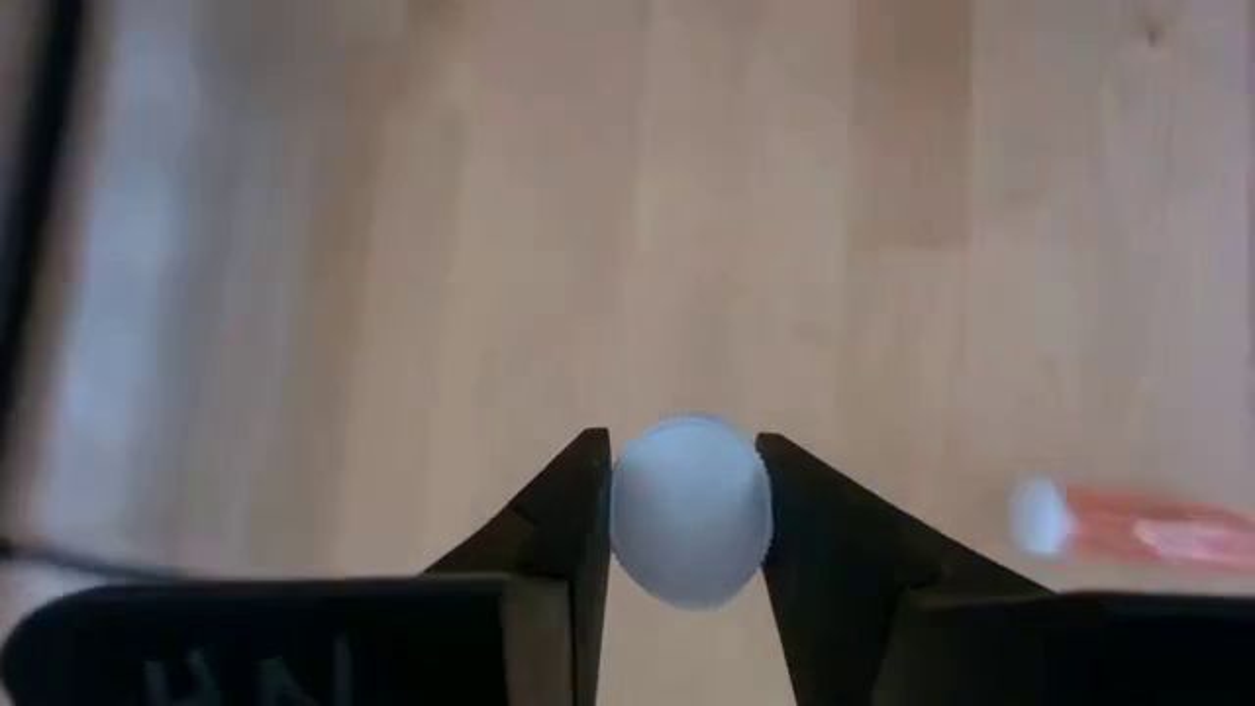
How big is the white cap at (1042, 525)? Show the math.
Physical size ~ 3.2 cm
Edge pixels: (1042, 477), (1042, 554)
Apparent size = 554 - 477 = 77 px
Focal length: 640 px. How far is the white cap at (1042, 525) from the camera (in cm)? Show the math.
Depth = focal length * physical size / apparent size = 640 * 3.2 / 77 = 26.6 cm
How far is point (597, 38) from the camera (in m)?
0.321
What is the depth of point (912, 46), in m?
0.287
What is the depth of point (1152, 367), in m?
0.274
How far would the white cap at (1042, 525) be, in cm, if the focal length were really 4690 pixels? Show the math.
Depth = focal length * physical size / apparent size = 4690 * 3.2 / 77 = 194.9 cm
